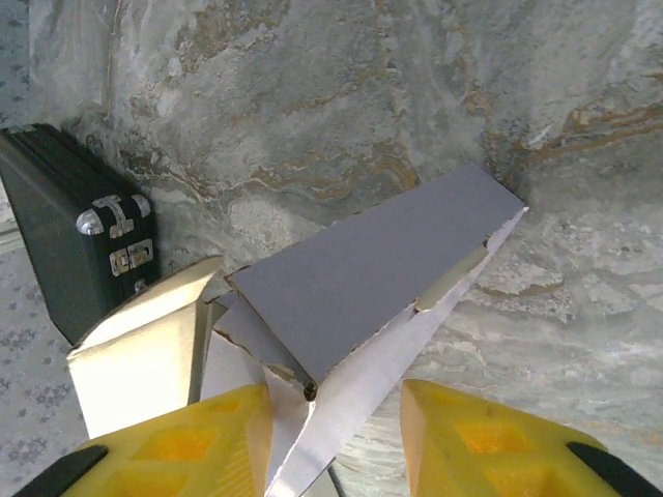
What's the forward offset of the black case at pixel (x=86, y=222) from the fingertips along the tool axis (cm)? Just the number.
24.6
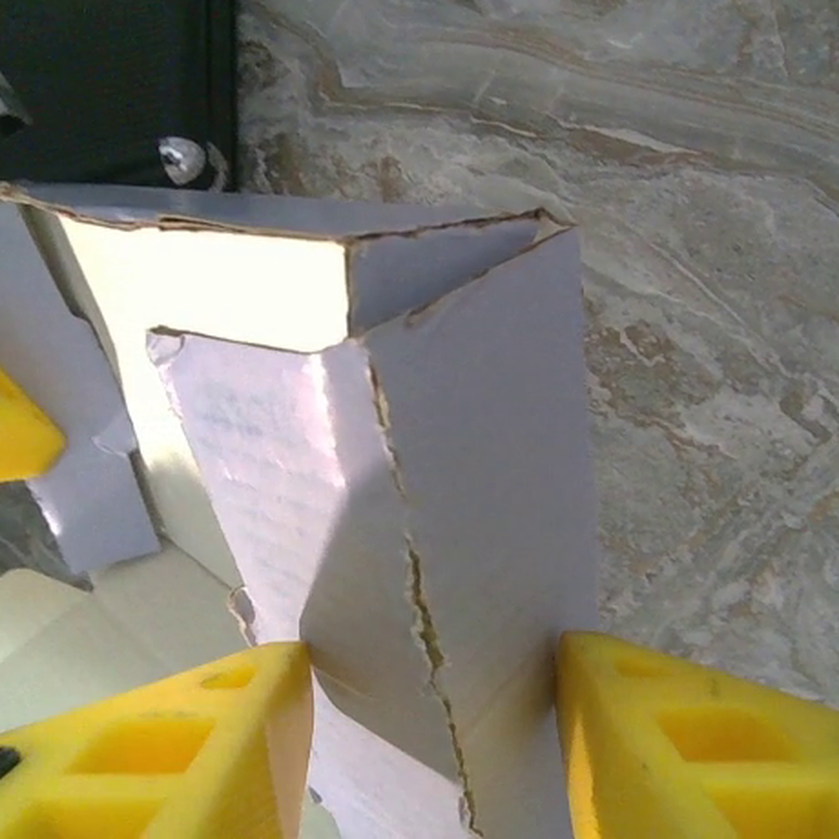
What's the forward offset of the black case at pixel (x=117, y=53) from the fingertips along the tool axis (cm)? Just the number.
32.5
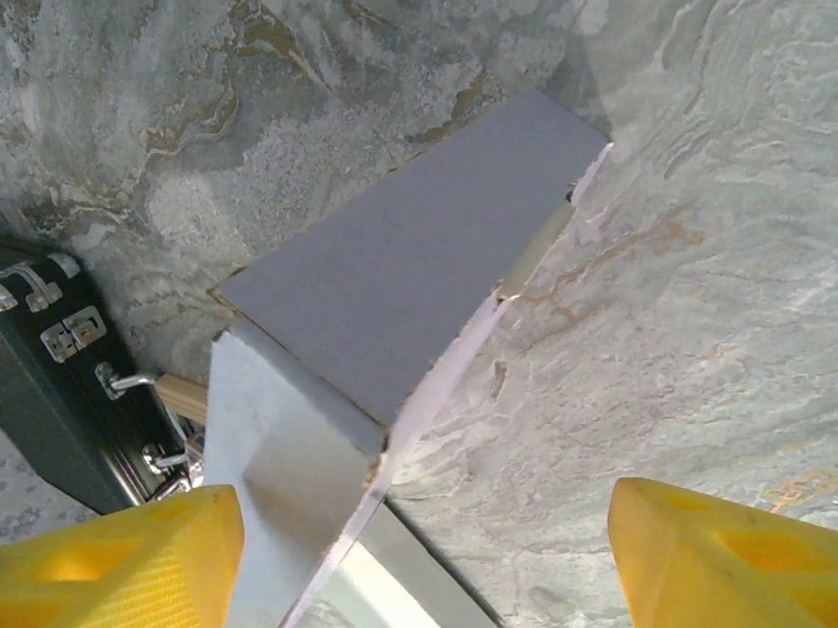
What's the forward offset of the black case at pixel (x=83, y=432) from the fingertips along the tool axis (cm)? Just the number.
25.4
